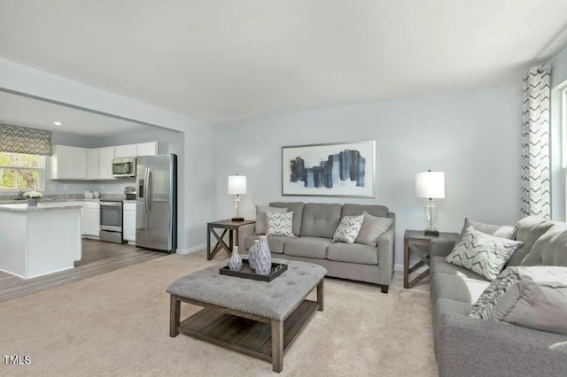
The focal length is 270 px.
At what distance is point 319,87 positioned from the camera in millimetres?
3305

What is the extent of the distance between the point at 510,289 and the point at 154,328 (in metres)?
2.36

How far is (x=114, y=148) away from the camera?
19.4 ft

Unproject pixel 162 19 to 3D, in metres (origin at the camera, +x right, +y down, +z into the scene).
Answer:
(-0.88, -1.23, 1.98)

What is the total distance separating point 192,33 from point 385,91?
2.41 meters

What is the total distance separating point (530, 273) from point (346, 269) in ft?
6.54

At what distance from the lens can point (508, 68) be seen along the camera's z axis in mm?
2773

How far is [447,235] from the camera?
3.15 meters

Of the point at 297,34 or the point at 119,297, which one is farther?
the point at 119,297

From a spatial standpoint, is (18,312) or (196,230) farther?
(196,230)

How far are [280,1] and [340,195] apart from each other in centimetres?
281

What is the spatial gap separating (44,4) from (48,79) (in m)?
1.40

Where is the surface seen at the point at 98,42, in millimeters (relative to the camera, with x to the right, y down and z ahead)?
(-1557, -1236, 2289)

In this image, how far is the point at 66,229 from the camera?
3844 mm

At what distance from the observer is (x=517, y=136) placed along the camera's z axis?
10.5 feet

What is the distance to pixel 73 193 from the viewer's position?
251 inches

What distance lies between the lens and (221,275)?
217 centimetres

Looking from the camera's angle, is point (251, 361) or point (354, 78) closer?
point (251, 361)

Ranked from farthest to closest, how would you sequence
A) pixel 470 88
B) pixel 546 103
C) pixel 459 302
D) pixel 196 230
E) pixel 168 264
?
pixel 196 230 > pixel 168 264 > pixel 470 88 > pixel 546 103 > pixel 459 302

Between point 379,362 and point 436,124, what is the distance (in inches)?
118

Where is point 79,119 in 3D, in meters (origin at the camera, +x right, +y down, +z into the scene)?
(-3.61, -1.21, 4.80)

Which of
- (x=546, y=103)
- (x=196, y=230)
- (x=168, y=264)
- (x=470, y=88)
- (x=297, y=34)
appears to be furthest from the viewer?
(x=196, y=230)

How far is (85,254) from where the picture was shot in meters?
4.66
